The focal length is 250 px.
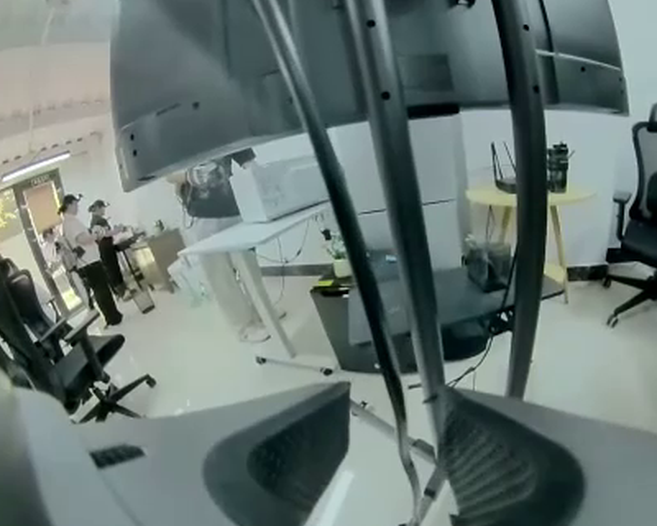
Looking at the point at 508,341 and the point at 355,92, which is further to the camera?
the point at 508,341

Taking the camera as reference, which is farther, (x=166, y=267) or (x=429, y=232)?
(x=166, y=267)

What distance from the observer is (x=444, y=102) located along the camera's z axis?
1.027 feet

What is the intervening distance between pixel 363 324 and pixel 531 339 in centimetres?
34.3

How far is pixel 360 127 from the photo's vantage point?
109.0 centimetres

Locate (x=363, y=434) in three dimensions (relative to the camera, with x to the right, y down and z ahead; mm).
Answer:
(104, 661, 845)

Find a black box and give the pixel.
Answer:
(398, 301)

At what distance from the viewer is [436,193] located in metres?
1.078

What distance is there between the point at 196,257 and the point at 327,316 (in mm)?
641

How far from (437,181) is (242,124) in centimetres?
95.7

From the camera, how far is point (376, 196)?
1.189 metres

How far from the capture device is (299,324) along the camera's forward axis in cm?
177.4

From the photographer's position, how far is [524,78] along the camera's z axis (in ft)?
0.700

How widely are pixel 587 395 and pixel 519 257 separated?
0.878 m

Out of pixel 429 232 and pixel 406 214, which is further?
pixel 429 232

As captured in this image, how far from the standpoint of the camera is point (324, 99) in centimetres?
34.3

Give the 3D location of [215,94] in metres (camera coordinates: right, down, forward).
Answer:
(-0.194, -0.263, 0.356)

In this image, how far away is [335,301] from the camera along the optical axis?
1002 millimetres

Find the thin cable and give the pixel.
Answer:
[413,385]
